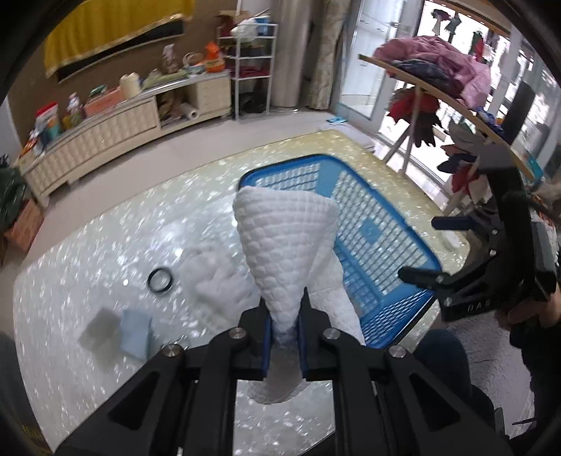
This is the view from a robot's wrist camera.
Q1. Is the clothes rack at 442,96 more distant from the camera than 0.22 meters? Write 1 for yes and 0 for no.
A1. 1

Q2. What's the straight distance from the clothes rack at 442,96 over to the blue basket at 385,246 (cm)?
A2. ~48.5 centimeters

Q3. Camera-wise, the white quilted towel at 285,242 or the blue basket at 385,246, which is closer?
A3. the white quilted towel

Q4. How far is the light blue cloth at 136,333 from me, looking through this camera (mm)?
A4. ~233 millimeters

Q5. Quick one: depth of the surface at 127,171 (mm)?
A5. ~1082 millimeters

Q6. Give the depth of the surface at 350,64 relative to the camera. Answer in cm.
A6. ~149.4 centimeters

